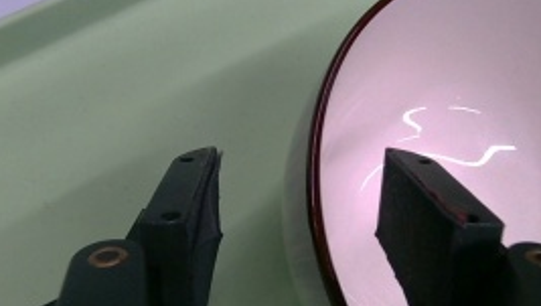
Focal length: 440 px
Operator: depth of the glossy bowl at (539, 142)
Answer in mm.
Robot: 203
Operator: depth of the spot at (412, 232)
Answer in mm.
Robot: 96
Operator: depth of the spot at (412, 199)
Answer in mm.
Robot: 96
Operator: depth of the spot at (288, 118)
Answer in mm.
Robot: 224
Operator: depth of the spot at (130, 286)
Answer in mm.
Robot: 65
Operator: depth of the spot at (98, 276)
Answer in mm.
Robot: 67
